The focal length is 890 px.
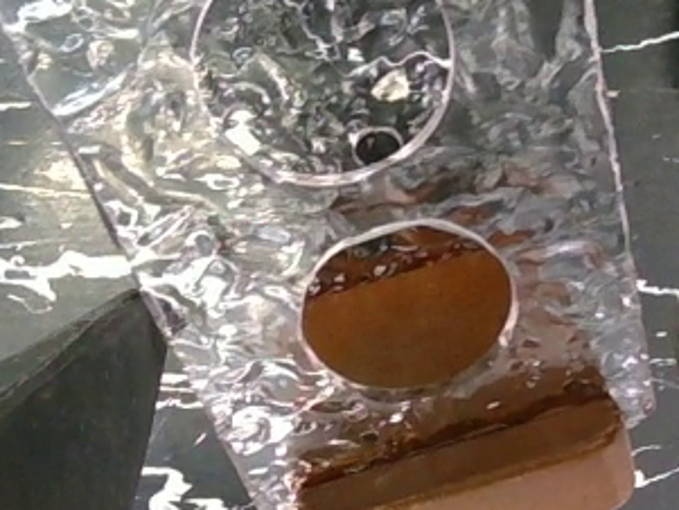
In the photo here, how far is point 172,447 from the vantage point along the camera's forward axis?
251 mm

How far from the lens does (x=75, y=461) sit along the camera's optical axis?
0.117 meters

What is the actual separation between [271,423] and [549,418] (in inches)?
1.85

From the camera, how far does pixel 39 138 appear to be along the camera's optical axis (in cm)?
19.8

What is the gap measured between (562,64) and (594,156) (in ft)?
0.053

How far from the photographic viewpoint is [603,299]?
0.141 meters

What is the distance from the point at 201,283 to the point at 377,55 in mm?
44

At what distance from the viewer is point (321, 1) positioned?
11.2 centimetres

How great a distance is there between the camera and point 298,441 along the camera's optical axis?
0.152 m

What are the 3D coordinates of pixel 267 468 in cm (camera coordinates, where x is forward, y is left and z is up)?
(15.6, 1.2, -3.6)

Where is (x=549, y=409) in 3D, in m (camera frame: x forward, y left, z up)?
(0.151, -0.036, -0.027)

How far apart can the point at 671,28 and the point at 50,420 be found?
0.498 ft

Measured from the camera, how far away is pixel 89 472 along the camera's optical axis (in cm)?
12.1

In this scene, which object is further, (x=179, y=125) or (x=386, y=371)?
(x=386, y=371)

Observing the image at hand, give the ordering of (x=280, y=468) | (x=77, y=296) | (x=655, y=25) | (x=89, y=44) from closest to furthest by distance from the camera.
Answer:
(x=89, y=44) → (x=280, y=468) → (x=655, y=25) → (x=77, y=296)

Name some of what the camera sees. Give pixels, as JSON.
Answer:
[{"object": "clear holder", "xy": [357, 77]}]

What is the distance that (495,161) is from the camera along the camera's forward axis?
12.6 centimetres
